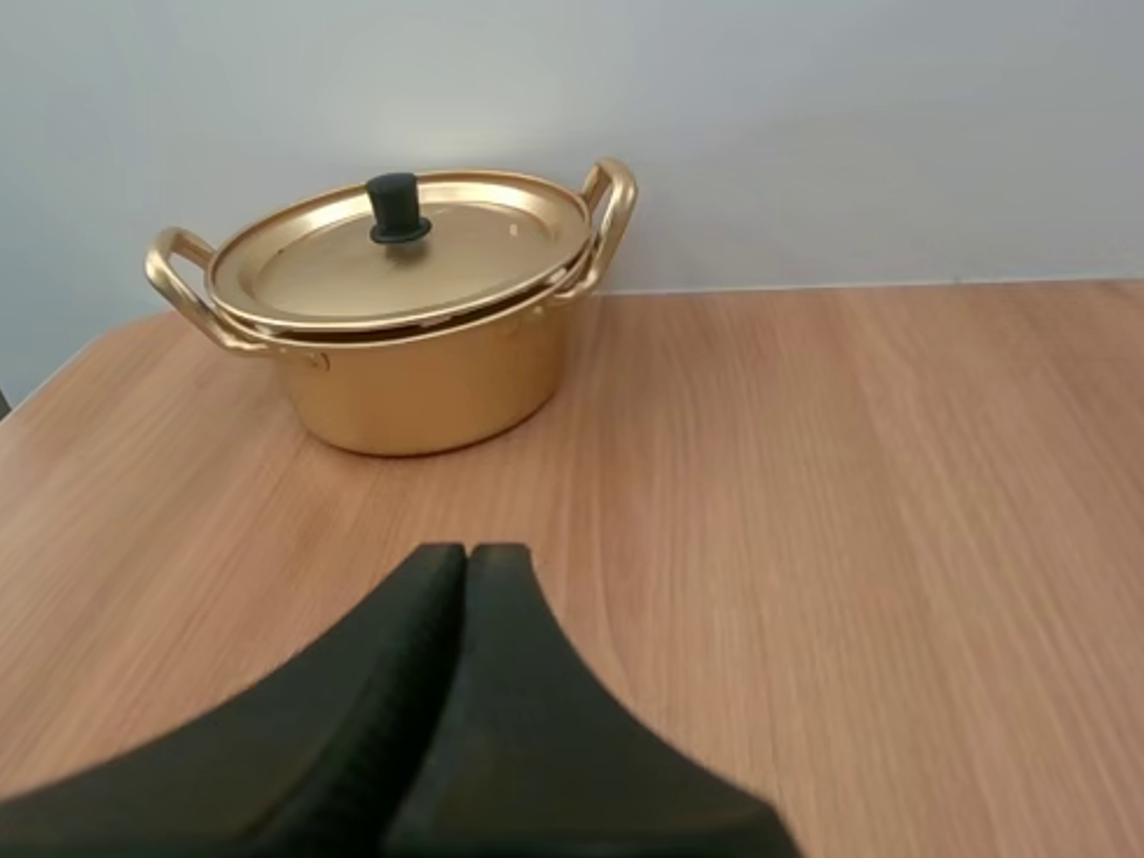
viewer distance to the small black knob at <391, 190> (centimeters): 39
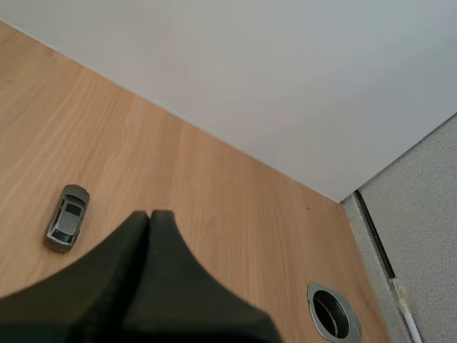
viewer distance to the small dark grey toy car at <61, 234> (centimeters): 29
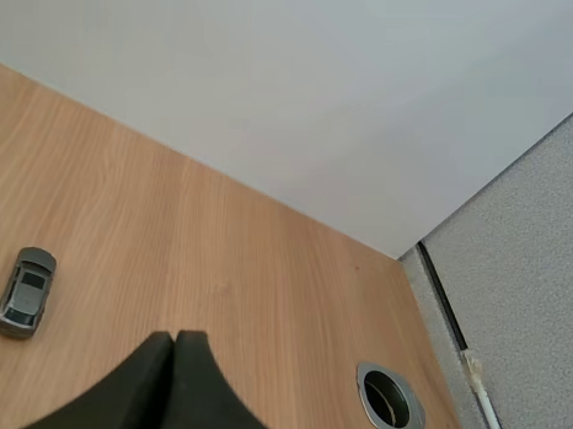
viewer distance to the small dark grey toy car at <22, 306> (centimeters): 29
